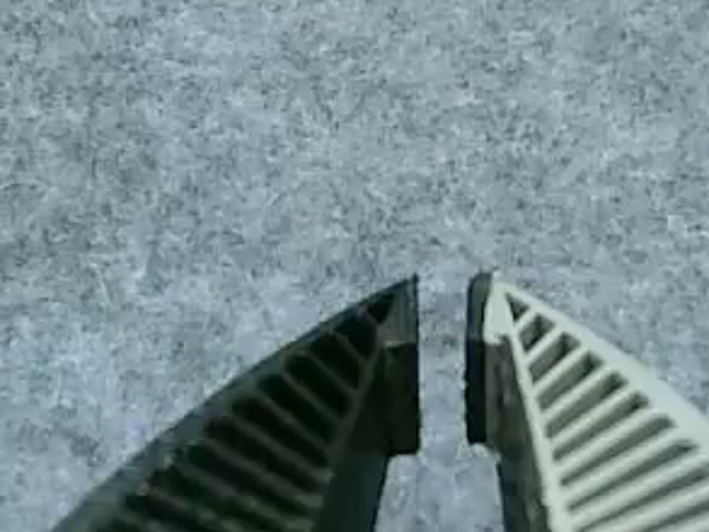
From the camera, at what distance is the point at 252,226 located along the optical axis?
149mm

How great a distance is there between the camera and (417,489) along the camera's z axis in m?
0.143

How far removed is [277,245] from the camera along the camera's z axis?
14.8 cm

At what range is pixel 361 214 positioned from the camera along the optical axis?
0.480ft

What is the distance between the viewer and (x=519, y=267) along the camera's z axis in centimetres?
14.2

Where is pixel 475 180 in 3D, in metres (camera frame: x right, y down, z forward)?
(0.016, -0.011, 0.143)

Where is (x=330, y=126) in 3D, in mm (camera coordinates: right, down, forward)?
(-3, -19, 148)

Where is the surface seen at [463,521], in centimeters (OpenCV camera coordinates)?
(1.4, 3.2, 14.1)

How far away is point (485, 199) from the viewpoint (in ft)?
0.469

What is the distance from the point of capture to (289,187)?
0.148m

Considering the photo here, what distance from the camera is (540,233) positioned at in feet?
0.463

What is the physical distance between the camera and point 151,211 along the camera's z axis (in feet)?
0.499
